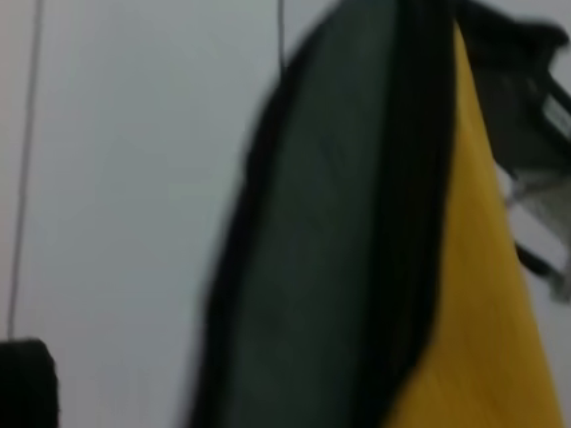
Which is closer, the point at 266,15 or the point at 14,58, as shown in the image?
the point at 14,58

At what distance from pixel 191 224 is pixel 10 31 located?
259mm

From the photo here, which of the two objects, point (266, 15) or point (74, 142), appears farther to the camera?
point (266, 15)

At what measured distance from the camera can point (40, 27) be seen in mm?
648

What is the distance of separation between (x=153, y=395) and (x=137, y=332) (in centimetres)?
5.7

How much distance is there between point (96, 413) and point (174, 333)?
0.384ft

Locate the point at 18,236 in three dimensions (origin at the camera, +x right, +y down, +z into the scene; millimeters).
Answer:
(-199, 16, 605)

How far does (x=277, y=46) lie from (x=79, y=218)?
0.41m

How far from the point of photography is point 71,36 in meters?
0.68

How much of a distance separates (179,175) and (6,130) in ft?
0.69

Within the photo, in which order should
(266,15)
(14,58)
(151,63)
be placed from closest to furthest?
1. (14,58)
2. (151,63)
3. (266,15)

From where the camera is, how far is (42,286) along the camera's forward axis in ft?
2.03

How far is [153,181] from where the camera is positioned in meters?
0.75

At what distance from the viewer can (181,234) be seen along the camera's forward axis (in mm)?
775

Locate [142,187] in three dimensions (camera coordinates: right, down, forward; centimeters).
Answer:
(-13.0, -2.4, 73.5)

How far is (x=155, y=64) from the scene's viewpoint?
77.4cm

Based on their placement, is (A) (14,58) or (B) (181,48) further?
(B) (181,48)

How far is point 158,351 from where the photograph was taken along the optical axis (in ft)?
2.39

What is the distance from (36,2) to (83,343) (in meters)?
0.28

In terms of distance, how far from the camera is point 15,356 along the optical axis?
0.25m

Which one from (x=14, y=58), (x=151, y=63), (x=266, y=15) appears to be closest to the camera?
(x=14, y=58)

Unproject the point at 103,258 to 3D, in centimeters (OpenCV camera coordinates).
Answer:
(-15.2, 3.8, 68.1)

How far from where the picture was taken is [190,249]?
2.574ft
